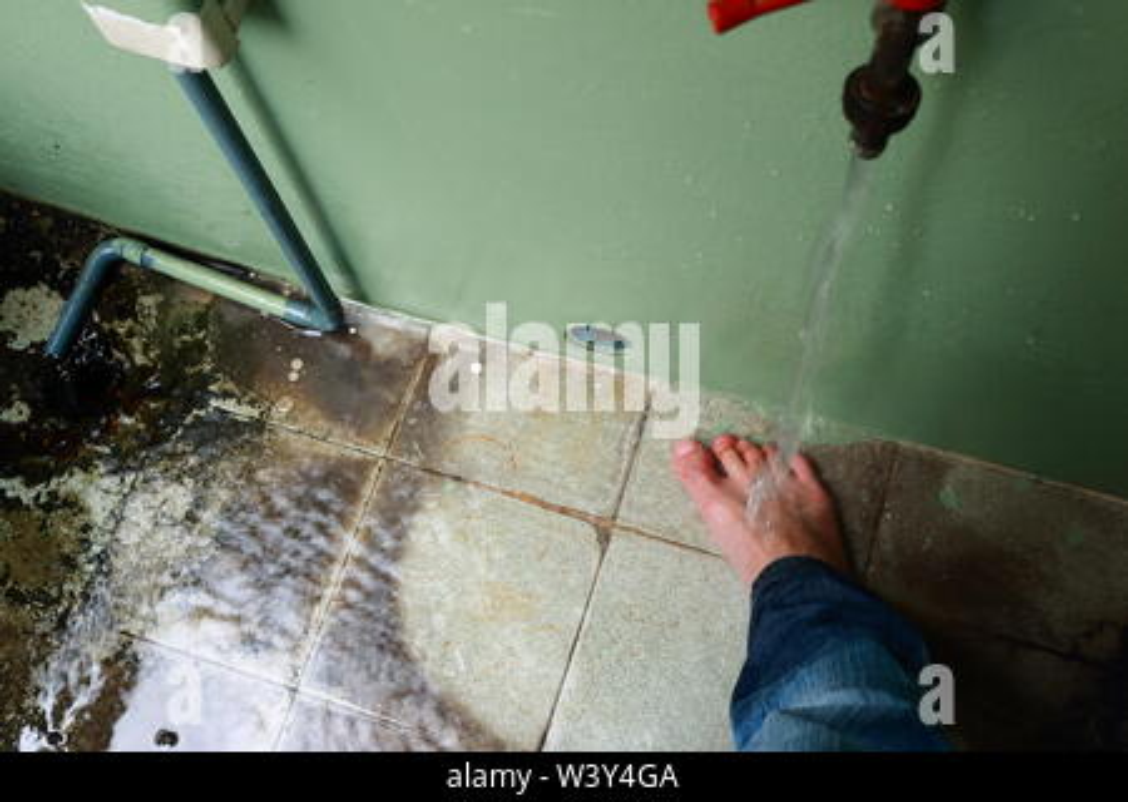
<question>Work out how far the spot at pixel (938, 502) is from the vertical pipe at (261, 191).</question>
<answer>97 cm</answer>
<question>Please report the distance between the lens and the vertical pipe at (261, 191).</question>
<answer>166 cm</answer>
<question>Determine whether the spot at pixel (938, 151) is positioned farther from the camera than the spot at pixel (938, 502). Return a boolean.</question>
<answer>False</answer>
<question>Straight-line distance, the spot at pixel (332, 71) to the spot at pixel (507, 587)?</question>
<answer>73 cm</answer>
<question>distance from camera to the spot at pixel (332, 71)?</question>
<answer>151 cm</answer>
